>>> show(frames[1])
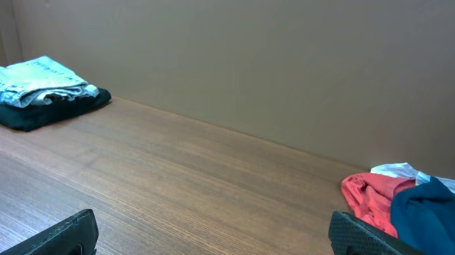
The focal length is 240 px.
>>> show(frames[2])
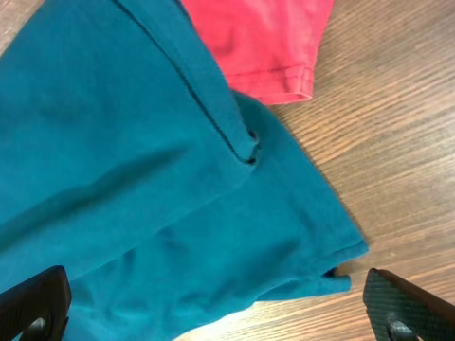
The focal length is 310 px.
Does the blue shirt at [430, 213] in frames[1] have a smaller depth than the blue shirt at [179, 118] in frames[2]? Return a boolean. False
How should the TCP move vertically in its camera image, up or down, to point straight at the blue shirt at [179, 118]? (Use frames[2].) Up.
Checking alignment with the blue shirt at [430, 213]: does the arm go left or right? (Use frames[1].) Right.
